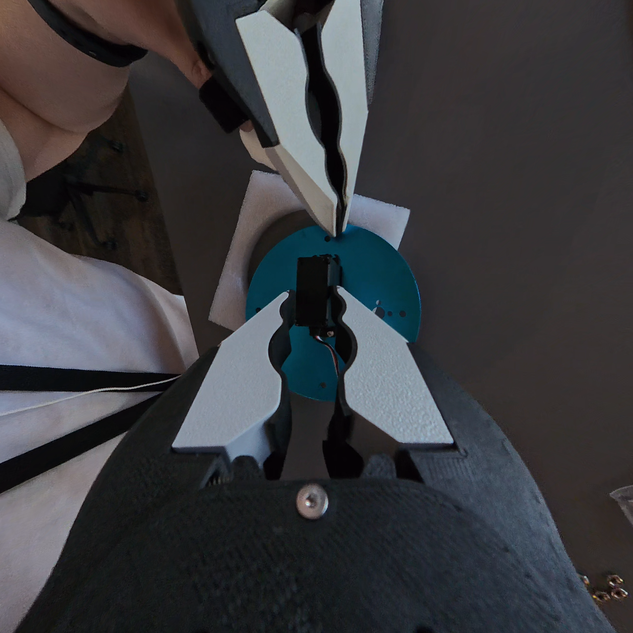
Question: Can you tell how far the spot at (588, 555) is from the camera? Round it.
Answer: I'd say 16cm.

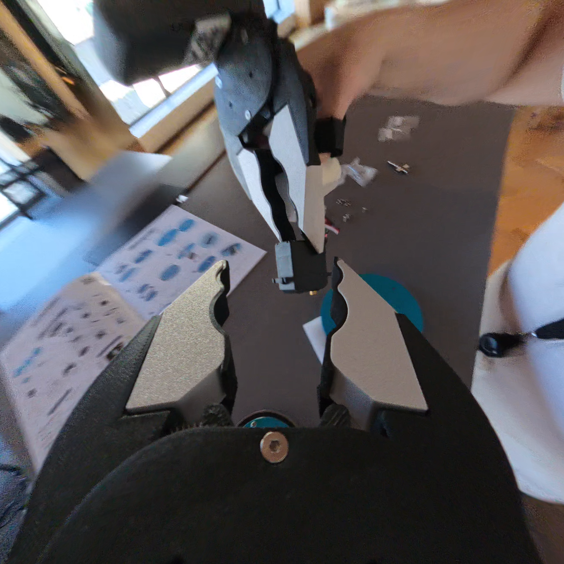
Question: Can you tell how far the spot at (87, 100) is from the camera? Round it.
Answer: I'd say 275cm.

